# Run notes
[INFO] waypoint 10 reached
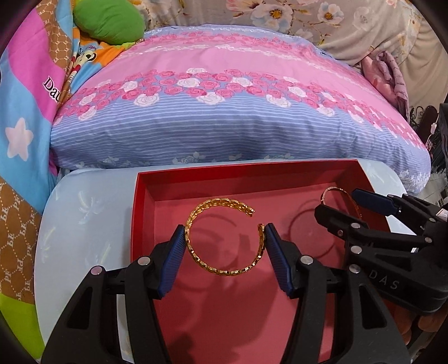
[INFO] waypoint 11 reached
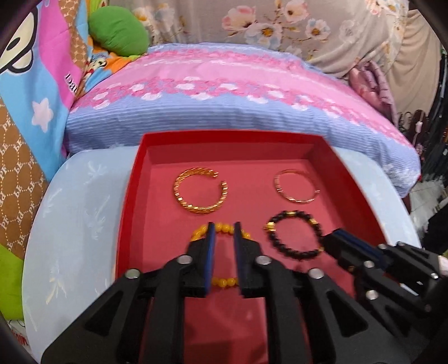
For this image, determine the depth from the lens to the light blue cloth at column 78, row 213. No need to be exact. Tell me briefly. Roughly 150 millimetres from the viewpoint.
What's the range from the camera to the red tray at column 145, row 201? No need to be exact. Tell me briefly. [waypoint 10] About 138 millimetres.
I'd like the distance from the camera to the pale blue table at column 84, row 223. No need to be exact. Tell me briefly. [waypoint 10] I'd say 144 millimetres.
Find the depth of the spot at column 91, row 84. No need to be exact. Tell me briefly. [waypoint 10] 243 millimetres or so.
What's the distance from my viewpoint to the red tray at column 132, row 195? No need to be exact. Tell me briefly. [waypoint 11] The depth is 132 millimetres.
